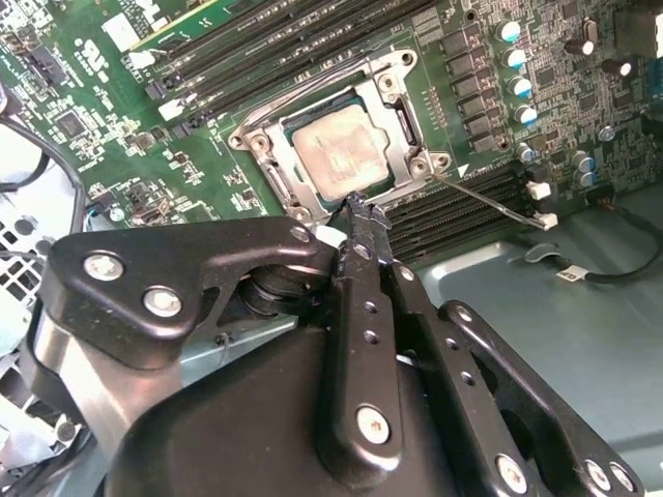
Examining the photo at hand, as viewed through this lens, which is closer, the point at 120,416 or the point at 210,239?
the point at 120,416

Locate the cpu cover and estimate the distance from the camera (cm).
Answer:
(399, 98), 20.0 cm

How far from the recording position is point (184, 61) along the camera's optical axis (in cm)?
19.0

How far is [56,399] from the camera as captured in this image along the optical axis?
7.6 cm

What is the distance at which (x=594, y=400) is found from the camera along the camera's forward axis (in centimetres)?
15.8

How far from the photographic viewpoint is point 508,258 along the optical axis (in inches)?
9.43

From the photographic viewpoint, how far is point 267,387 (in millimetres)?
67

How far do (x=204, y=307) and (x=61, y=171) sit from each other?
0.20m

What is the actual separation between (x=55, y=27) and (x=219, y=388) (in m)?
0.21

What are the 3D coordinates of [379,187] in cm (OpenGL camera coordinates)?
(2.7, 3.2, -22.4)

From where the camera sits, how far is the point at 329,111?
0.20 meters

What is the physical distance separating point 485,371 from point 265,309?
58mm

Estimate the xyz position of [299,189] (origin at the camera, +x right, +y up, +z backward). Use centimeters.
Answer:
(-1.6, 3.1, -22.2)

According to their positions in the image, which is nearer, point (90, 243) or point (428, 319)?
point (90, 243)

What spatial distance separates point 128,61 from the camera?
0.20m

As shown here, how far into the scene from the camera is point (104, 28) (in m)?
0.19

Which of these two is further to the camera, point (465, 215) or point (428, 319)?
point (465, 215)

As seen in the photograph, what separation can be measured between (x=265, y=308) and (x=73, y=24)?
17.4 cm
